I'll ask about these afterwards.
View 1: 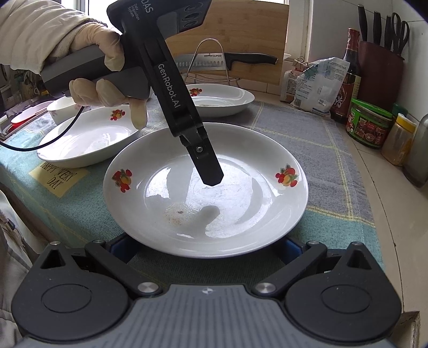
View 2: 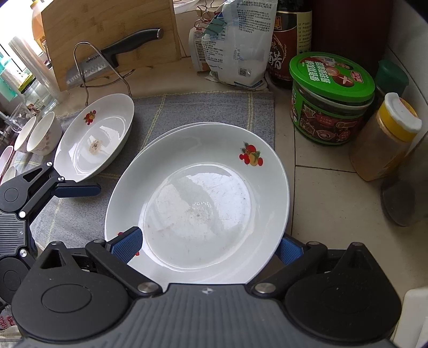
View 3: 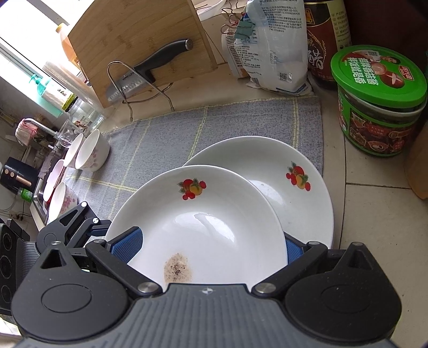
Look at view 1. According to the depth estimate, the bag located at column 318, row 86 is 36cm from the camera.
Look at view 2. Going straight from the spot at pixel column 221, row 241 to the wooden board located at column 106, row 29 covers 39cm.
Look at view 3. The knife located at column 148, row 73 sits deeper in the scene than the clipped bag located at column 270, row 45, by 12cm.
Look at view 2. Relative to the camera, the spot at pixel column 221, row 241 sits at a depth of 16cm.
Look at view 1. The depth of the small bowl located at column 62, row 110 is 28cm.
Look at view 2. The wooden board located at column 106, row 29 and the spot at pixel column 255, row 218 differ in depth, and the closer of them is the spot at pixel column 255, row 218.
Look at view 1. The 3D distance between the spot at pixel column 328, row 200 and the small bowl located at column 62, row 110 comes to 43cm.
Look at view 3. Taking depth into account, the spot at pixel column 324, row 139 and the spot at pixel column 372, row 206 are 9cm apart.
